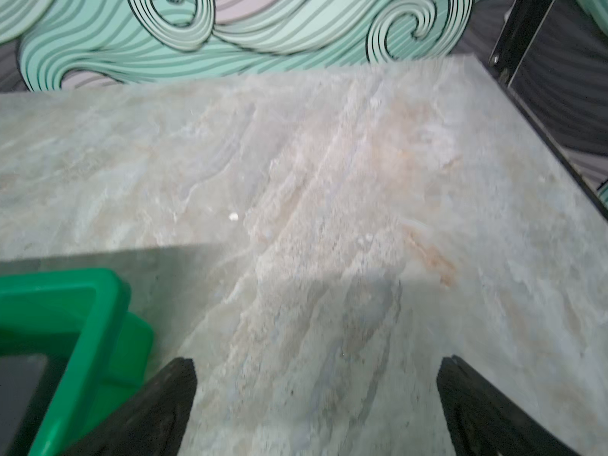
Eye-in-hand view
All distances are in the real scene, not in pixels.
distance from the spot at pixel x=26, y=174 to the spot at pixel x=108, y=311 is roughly 262 millimeters
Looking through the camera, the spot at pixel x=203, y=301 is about 187 millimeters away.
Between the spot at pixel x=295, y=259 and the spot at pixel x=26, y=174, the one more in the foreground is the spot at pixel x=295, y=259.
